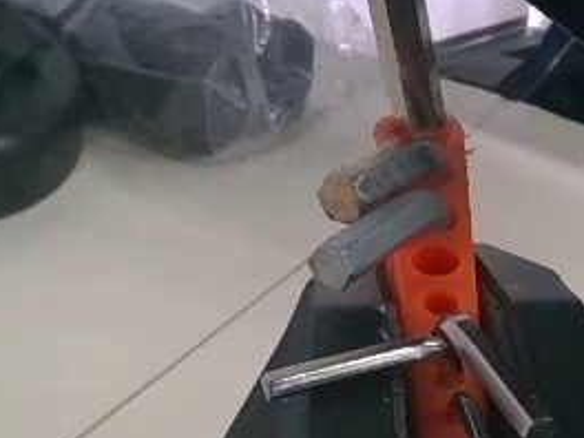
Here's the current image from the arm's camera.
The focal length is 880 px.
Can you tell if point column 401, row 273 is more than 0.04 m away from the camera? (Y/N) Y.
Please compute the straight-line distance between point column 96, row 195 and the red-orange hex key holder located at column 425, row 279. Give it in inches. 16.3 in.
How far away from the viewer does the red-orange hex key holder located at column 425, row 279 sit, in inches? 3.1 in.
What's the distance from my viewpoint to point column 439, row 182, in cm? 8.3 cm.
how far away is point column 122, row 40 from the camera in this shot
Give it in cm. 51.1 cm.
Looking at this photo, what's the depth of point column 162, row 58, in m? 0.501 m.
